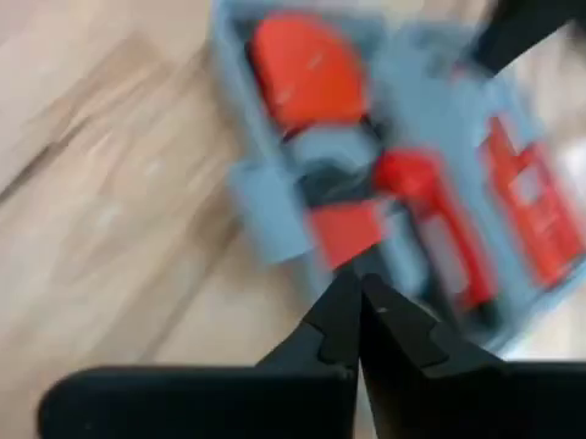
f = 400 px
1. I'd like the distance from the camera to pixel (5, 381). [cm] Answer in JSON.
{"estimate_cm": 11.6}
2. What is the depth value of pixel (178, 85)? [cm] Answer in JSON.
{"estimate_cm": 17.9}
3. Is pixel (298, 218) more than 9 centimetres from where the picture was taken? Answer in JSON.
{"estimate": true}
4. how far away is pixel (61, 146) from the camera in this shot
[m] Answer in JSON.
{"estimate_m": 0.146}
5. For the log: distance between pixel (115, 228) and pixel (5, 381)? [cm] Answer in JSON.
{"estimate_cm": 5.4}
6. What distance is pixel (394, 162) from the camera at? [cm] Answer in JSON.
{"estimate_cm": 21.2}
